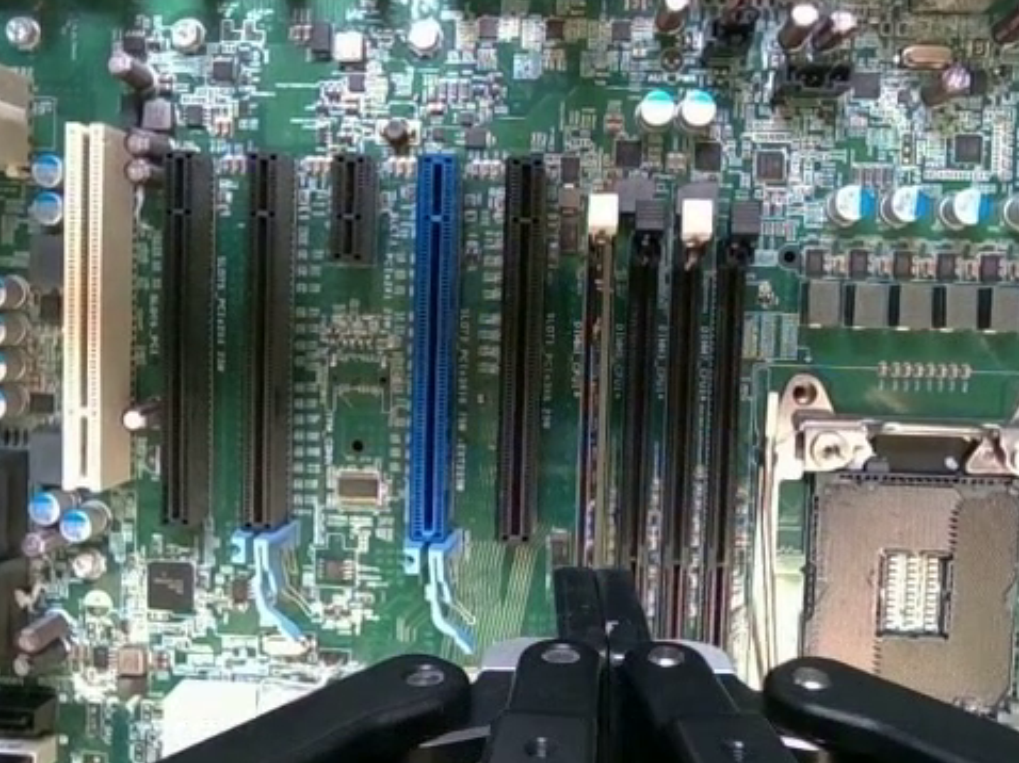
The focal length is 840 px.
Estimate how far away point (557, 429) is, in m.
0.20
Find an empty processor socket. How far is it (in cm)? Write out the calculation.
Pixel: (924, 578)
Opposite edges: (810, 580), (1016, 597)
Span in the image = sqrt((1016 - 810)^2 + (597 - 580)^2) = 207 px
True span: about 4.9 cm
Distance = focal length * true span / span in the image = 840 * 4.9 / 207 = 19.9 cm
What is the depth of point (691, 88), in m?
0.20
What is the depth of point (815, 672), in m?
0.11
